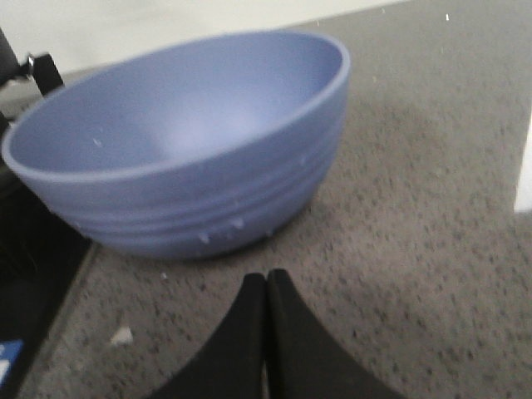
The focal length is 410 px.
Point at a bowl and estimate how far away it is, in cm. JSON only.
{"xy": [248, 120], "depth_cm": 26.3}
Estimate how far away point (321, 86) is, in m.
0.203
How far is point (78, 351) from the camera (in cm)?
16.3
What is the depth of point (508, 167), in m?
0.206
